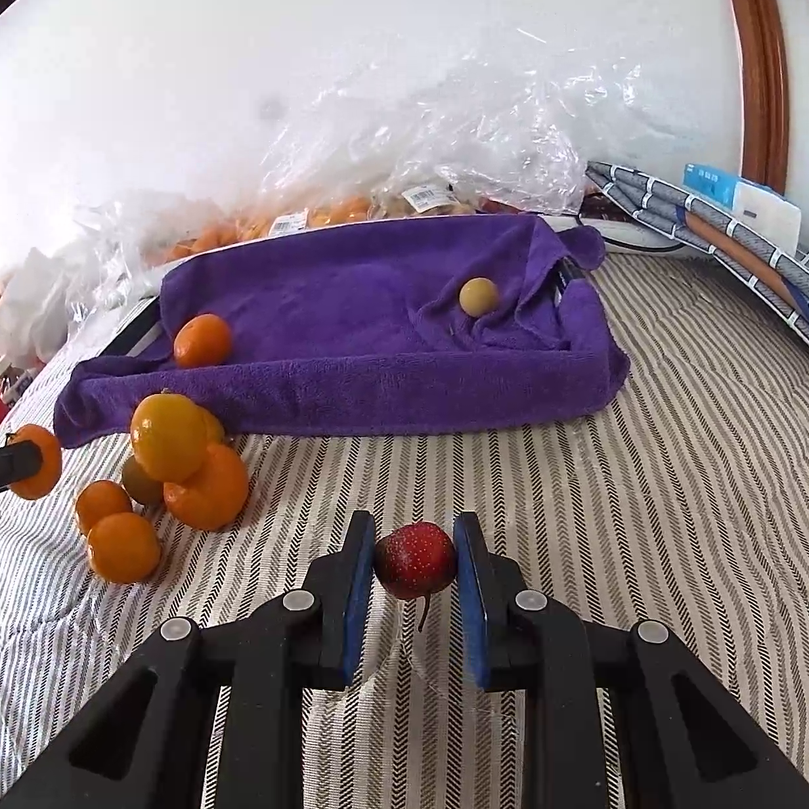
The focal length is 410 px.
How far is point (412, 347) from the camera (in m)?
0.23
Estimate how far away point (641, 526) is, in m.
0.14
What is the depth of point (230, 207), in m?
0.45
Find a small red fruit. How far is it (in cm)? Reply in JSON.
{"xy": [415, 559], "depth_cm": 10.5}
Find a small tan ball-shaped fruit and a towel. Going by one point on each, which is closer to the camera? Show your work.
Small tan ball-shaped fruit: at (477, 297), depth ~ 23.1 cm
Towel: at (319, 302), depth ~ 28.9 cm
Depths: 23.1 < 28.9
Answer: small tan ball-shaped fruit
